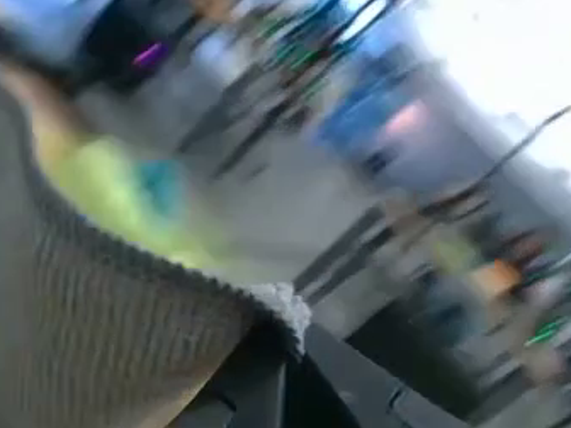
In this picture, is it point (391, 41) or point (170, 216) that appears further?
point (391, 41)

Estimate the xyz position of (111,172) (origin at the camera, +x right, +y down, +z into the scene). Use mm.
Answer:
(-155, -37, 484)

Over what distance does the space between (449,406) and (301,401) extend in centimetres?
255.2

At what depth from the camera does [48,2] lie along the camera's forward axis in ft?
12.248

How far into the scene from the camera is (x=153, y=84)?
151.57 inches

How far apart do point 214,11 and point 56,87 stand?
10.888ft

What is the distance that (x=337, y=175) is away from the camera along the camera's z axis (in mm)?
3820

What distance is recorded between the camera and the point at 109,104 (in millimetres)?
3448

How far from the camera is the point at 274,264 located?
3395 mm

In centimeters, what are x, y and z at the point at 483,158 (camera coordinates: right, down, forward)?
(124.7, -34.6, 361.7)

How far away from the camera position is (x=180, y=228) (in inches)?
22.55

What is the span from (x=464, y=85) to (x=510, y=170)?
24.89 inches

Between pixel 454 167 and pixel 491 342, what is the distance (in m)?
1.229

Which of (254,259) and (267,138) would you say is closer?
(254,259)

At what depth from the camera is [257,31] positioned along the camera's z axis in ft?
12.474

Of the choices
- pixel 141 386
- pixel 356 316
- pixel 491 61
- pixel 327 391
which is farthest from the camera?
pixel 491 61

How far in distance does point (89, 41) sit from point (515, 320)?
120.37 inches

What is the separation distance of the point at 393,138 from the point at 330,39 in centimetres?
78.2

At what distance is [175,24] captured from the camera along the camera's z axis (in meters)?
3.826

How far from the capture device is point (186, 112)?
380.8 cm

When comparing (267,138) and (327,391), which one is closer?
(327,391)

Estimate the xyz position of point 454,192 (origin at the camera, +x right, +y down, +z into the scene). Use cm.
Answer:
(107.4, -13.2, 362.9)

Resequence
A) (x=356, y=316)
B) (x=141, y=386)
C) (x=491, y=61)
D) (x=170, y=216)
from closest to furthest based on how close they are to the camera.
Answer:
(x=141, y=386) → (x=170, y=216) → (x=356, y=316) → (x=491, y=61)
